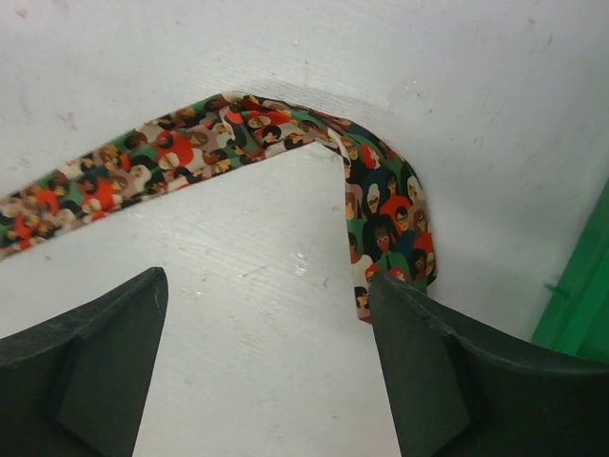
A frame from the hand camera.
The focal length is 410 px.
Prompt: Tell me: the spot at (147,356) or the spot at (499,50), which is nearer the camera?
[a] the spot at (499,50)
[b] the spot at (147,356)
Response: b

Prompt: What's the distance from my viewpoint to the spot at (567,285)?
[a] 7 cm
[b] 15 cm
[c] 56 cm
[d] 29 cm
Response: d

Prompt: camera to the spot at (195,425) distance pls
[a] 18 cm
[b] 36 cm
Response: b

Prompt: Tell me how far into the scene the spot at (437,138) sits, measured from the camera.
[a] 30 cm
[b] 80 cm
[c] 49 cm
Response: a

